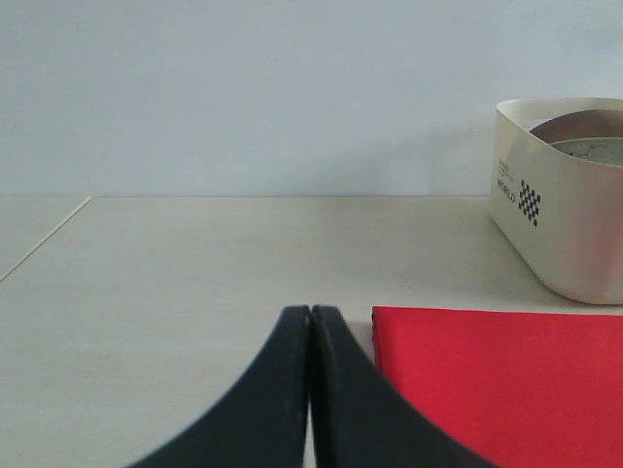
Give the depth of point (117, 193) relative to the camera. (Unit: cm) Digits only.
68.9
Find the real distance, not the image one, between point (164, 285) and point (578, 392). (Unit: cm) Digits only.
37.1
From the camera's point of view, is point (210, 403) or point (262, 157) farther away?
point (262, 157)
Could you check if point (164, 285) is closer to the camera than 33 centimetres?
no
Which is closer to the camera if you compare point (578, 392) and point (133, 315)?
point (578, 392)
Checking: how far is point (210, 403) from point (117, 193)? (Unit: cm) Digits only.
42.6
